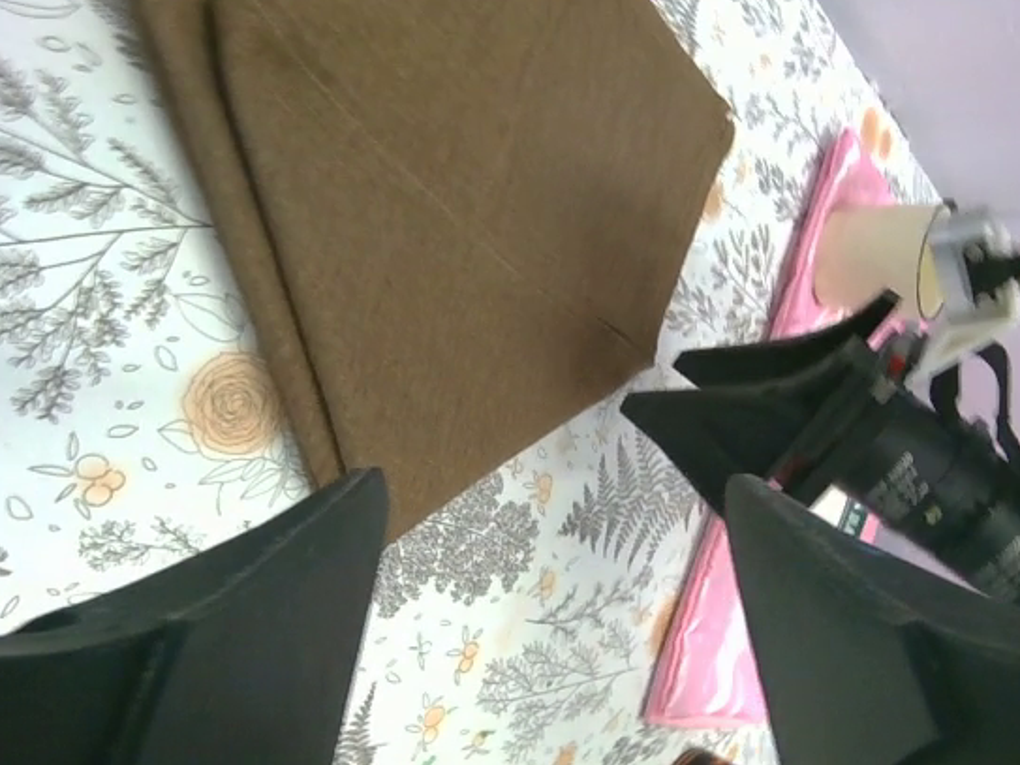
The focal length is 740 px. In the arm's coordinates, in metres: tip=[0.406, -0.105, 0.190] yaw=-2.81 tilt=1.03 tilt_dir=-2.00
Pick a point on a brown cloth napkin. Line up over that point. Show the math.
Brown cloth napkin: at (455, 143)
Where the gripper would land: (193, 384)
Gap right in the picture ≈ 0.112 m
Gap up in the picture ≈ 0.089 m
Picture right, in the arm's axes = (cos(yaw), sin(yaw)) = (cos(-2.81), sin(-2.81)) = (-0.946, -0.326)
Picture up, in the arm's axes = (-sin(yaw), cos(yaw)) = (0.326, -0.946)
Move = gap right * picture right + gap up * picture up = 0.112 * (-0.946, -0.326) + 0.089 * (0.326, -0.946) = (-0.077, -0.121) m
Goal = tip + move = (0.406, -0.105) + (-0.077, -0.121) = (0.329, -0.226) m
Length of the move = sqrt((-0.077)^2 + (-0.121)^2) = 0.143 m
Lined up already (within 0.02 m)? 0.143 >= 0.02, so no
